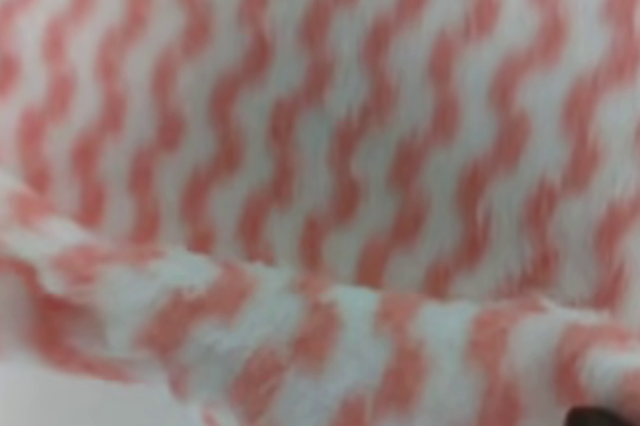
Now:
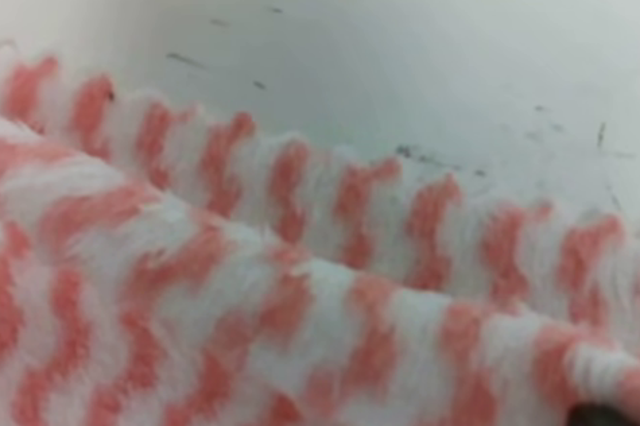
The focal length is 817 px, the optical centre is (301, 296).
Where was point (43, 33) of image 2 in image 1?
out of view
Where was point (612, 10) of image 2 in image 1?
out of view
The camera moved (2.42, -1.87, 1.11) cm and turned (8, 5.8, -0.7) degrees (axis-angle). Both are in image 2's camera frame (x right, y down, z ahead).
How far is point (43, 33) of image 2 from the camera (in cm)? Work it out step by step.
Same point in image 1: out of view, so can't triangulate
Depth by eye ~ 19.3 cm
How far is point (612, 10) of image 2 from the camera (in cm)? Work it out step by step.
Same point in image 1: out of view, so can't triangulate
Depth by eye ~ 18.3 cm
